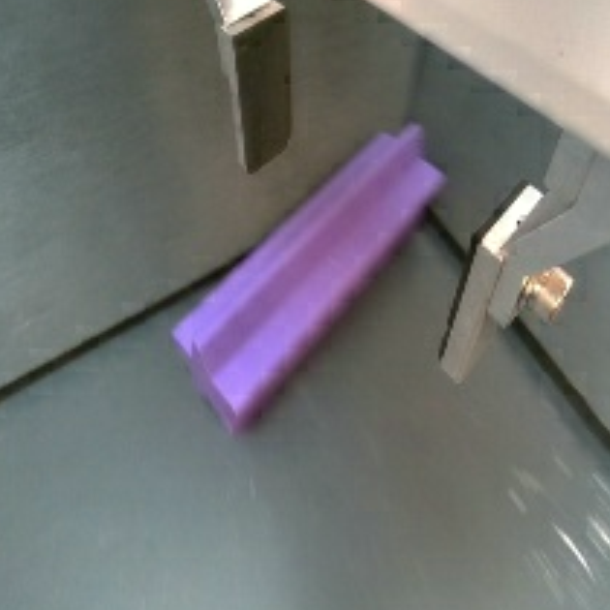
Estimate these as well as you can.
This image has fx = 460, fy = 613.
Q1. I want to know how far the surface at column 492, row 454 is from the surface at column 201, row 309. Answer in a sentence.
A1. The distance separating the surface at column 492, row 454 and the surface at column 201, row 309 is roughly 13.9cm.

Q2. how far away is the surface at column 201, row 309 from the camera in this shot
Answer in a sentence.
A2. The scene depth at the surface at column 201, row 309 is 20.2cm.

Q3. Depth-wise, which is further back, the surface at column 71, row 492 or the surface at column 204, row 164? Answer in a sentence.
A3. In terms of distance to the camera, between the surface at column 71, row 492 and the surface at column 204, row 164 the larger belongs to the surface at column 204, row 164.

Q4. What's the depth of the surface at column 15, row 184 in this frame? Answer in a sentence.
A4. In camera coordinates, the surface at column 15, row 184 has a depth of 20.2cm.

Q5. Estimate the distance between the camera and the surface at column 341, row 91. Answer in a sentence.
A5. The camera sees the surface at column 341, row 91 at a depth of 25.9cm.

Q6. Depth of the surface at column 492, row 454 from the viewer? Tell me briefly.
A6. The surface at column 492, row 454 sits 19.9cm from the camera.

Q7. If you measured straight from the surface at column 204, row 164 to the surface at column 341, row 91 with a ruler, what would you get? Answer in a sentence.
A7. The actual distance between the surface at column 204, row 164 and the surface at column 341, row 91 is close to 8.4cm.

